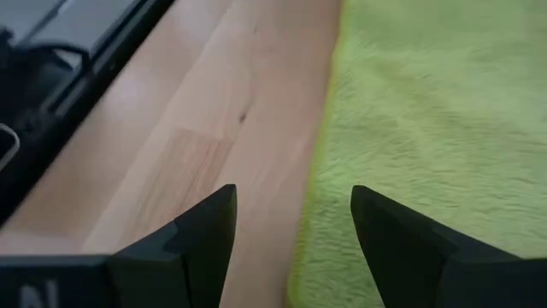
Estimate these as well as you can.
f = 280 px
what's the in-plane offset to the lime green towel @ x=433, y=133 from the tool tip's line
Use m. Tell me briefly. About 0.061m to the right and 0.022m up.
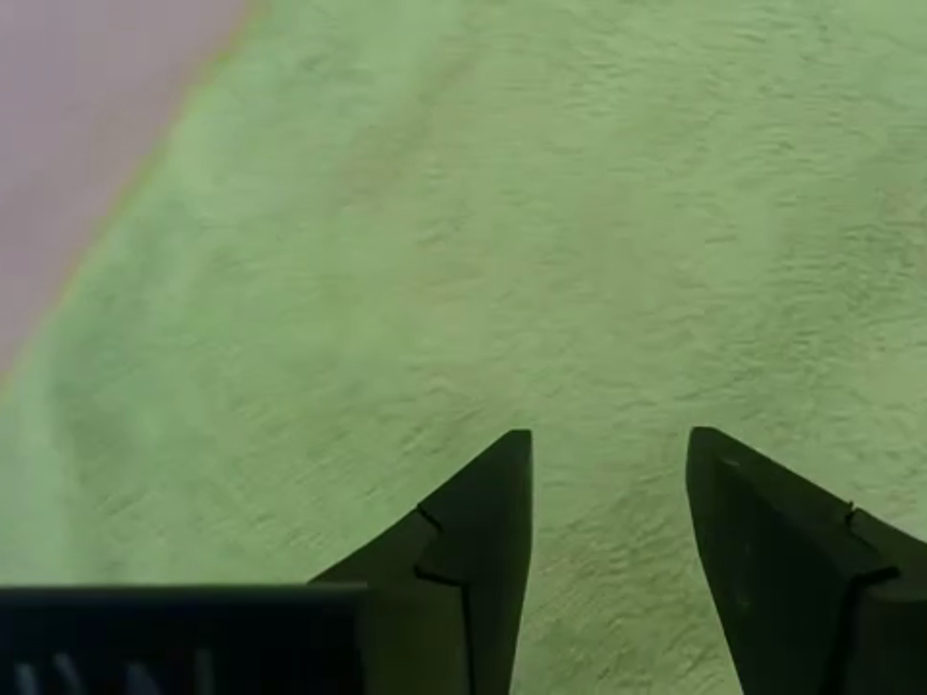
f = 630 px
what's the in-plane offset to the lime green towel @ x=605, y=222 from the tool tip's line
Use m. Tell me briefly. About 0.004m to the right and 0.034m up.
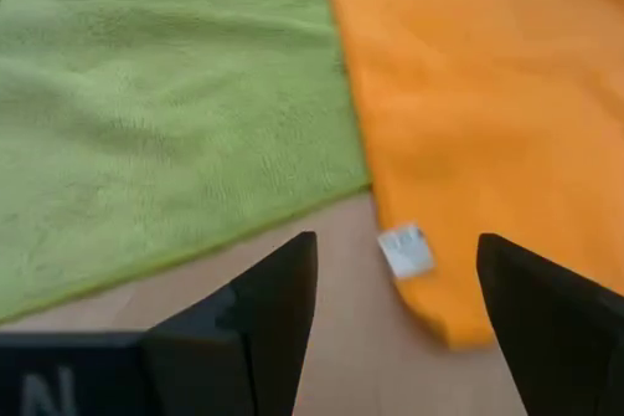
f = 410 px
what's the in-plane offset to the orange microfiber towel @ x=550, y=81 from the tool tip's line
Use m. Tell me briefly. About 0.101m to the right and 0.035m up.
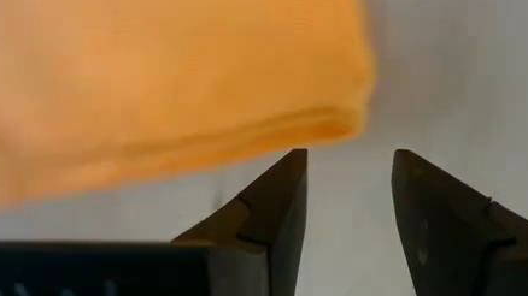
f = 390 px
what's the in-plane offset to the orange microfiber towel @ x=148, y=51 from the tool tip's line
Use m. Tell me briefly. About 0.080m to the left and 0.020m up.
